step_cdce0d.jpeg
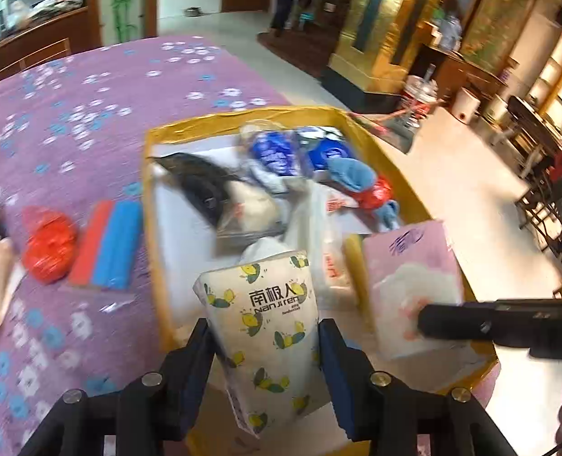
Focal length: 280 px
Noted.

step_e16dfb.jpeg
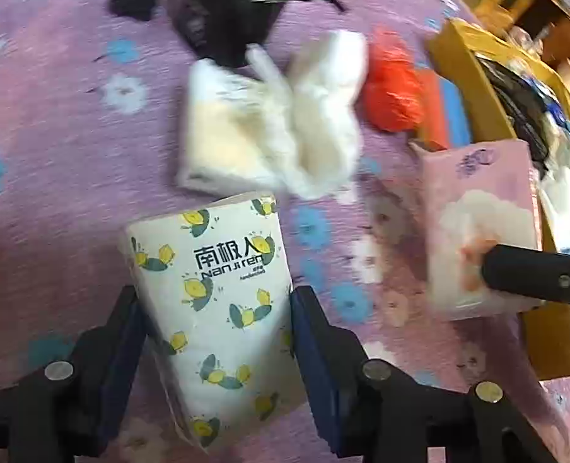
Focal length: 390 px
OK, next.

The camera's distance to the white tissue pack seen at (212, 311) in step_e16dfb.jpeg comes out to 0.107 m.
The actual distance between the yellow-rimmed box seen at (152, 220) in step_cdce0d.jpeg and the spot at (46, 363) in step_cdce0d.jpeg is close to 0.148 m.
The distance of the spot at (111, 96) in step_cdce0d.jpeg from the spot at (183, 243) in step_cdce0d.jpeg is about 0.323 m.
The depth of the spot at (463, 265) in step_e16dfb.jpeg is 0.162 m.
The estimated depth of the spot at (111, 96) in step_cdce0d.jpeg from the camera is 0.352 m.
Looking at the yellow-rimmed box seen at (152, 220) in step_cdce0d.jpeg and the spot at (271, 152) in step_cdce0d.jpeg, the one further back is the spot at (271, 152) in step_cdce0d.jpeg.
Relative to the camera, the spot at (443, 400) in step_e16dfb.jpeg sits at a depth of 0.078 m.
